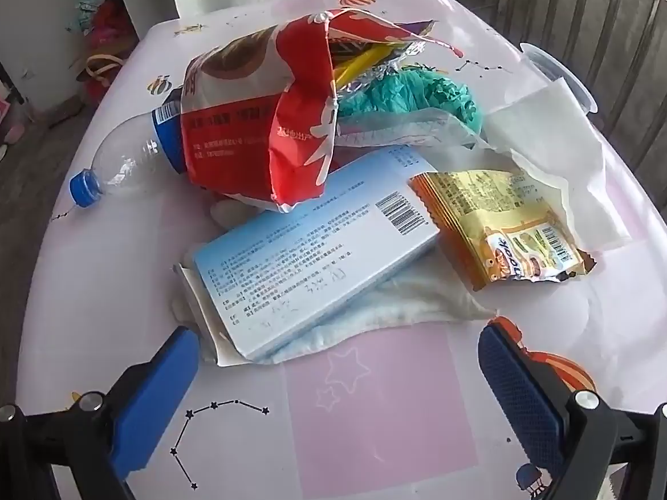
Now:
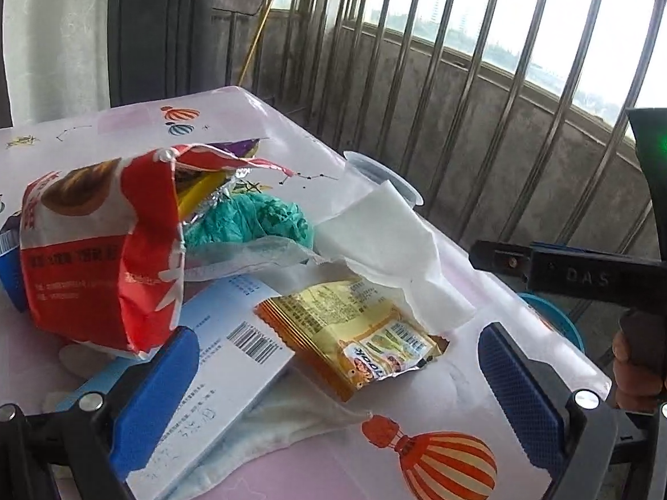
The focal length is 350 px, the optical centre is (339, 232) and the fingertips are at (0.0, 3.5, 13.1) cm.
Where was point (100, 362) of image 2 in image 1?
[248, 215]
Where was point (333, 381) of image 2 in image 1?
[469, 267]
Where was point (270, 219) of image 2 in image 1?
[437, 97]
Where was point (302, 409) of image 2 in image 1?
[433, 290]
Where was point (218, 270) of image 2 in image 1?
[378, 138]
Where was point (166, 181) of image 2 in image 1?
[320, 41]
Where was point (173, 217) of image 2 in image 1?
[327, 75]
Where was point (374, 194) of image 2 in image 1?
[548, 90]
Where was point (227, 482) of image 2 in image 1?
[339, 347]
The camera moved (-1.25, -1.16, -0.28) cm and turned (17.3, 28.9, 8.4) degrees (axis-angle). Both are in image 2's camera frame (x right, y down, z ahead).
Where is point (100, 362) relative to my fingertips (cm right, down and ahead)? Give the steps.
Match in image 1: (248, 215)
Lens distortion: too large to triangulate
Depth by eye ~ 17.1 cm
Right of the camera ~ -15.1 cm
Down from the camera ~ 8.1 cm
Offset = (right, down, depth) - fingertips = (-15.1, 8.1, 17.1) - (0.0, 3.5, 13.1) = (-15.1, 4.6, 4.0) cm
Between the fingers? no
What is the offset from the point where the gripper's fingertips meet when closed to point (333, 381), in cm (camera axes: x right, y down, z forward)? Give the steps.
Match in image 1: (469, 267)
Lens distortion: too large to triangulate
Depth by eye ~ 17.8 cm
Right of the camera ~ -0.4 cm
Down from the camera ~ 8.1 cm
Offset = (right, down, depth) - fingertips = (-0.4, 8.1, 17.8) - (0.0, 3.5, 13.1) = (-0.4, 4.6, 4.7) cm
Between the fingers? no
